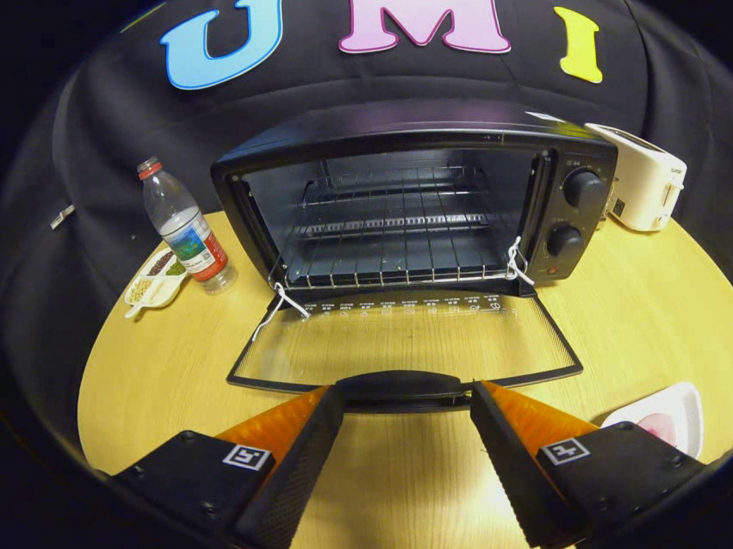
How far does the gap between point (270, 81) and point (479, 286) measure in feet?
1.925

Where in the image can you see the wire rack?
(382, 243)

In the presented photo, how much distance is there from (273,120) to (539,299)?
0.611 metres

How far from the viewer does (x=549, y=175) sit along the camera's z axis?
0.164m

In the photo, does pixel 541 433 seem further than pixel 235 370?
No

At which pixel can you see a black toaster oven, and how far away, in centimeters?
[573, 208], 17.7 centimeters

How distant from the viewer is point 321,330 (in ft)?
0.949

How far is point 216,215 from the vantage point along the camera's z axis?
2.077 feet

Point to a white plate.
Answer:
[667, 420]

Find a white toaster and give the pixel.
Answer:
(645,179)

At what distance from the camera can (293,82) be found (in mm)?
413

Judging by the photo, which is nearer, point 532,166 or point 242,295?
point 532,166

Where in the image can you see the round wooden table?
(667, 312)

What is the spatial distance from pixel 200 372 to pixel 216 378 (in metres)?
0.031

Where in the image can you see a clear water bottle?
[186, 230]

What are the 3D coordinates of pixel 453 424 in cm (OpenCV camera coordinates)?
(6.6, 14.4, 18.9)

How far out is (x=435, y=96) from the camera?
0.444 meters

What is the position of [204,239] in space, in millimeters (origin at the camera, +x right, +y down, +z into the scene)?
(-214, -49, 315)

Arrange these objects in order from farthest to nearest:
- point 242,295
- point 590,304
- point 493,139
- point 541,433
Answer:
point 242,295 → point 590,304 → point 493,139 → point 541,433

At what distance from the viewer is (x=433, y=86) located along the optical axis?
0.424m

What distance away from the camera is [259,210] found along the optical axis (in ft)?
0.725

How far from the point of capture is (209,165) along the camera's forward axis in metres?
0.552

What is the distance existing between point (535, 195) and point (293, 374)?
0.286 m
